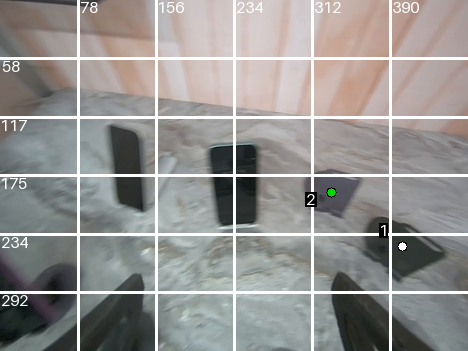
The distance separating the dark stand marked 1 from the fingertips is 11.8 inches.
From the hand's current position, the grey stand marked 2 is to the right.
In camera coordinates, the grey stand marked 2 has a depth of 13.0 inches.
